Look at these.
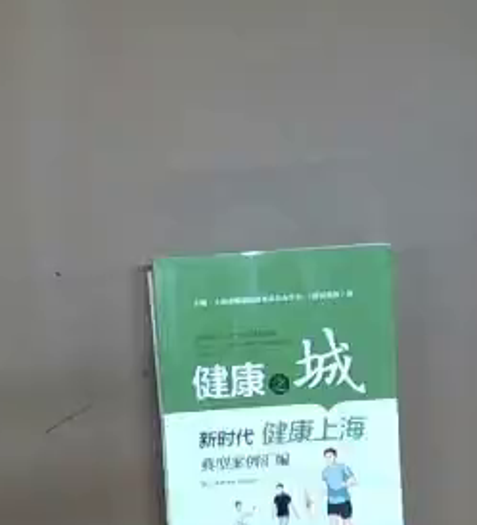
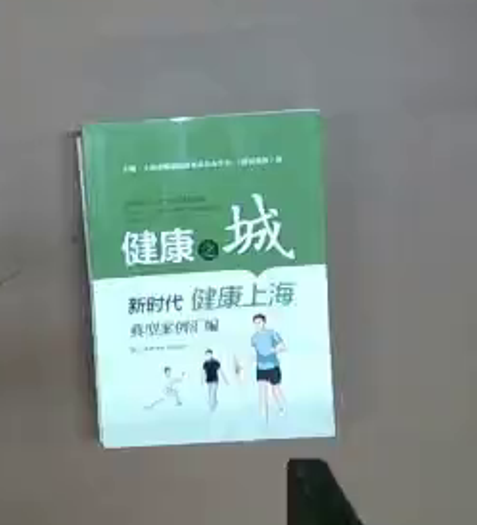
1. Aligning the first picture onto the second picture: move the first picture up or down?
up
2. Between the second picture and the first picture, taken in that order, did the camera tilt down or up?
up
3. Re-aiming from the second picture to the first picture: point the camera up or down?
up
